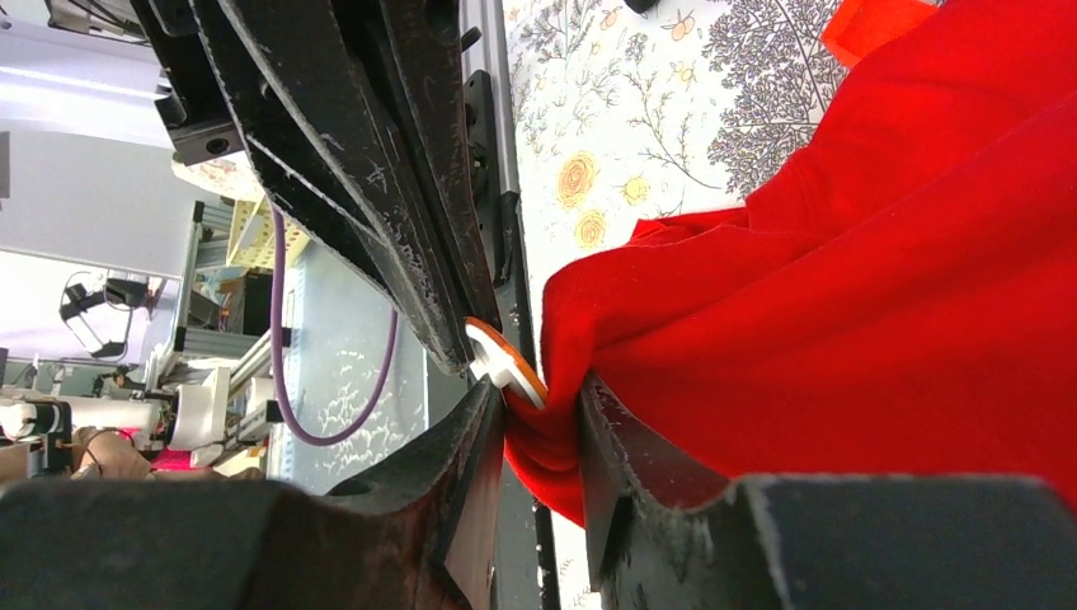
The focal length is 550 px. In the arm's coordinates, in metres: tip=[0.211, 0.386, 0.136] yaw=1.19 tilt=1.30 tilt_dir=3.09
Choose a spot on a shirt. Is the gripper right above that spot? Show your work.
Shirt: pixel (812, 292)
Spot straight below the gripper: (775, 408)
Error right in the picture ~ 0.057 m
Error up in the picture ~ 0.019 m
Picture right, in the arm's axes = (cos(yaw), sin(yaw)) = (cos(1.19), sin(1.19)) = (0.372, 0.928)
Picture up, in the arm's axes = (-sin(yaw), cos(yaw)) = (-0.928, 0.372)
Move = error right * picture right + error up * picture up = 0.057 * (0.372, 0.928) + 0.019 * (-0.928, 0.372) = (0.004, 0.060) m
Target = tip + move = (0.211, 0.386) + (0.004, 0.060) = (0.215, 0.446) m
Length of the move = sqrt(0.004**2 + 0.060**2) = 0.060 m
Lined up (within 0.02 m)? 0.060 >= 0.02, so no
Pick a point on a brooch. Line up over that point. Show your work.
Brooch: pixel (504, 365)
Spot straight below the gripper: (775, 408)
Error right in the picture ~ 0.012 m, after correcting for the viewing angle (in raw pixels, the point is left of the landing spot)
Error up in the picture ~ -0.001 m
Picture right, in the arm's axes = (cos(yaw), sin(yaw)) = (cos(1.19), sin(1.19)) = (0.372, 0.928)
Picture up, in the arm's axes = (-sin(yaw), cos(yaw)) = (-0.928, 0.372)
Move = error right * picture right + error up * picture up = 0.012 * (0.372, 0.928) + (-0.001) * (-0.928, 0.372) = (0.005, 0.011) m
Target = tip + move = (0.211, 0.386) + (0.005, 0.011) = (0.216, 0.397) m
Length of the move = sqrt(0.005**2 + 0.011**2) = 0.012 m
Lined up to begin with (within 0.02 m)? 0.012 < 0.02, so yes
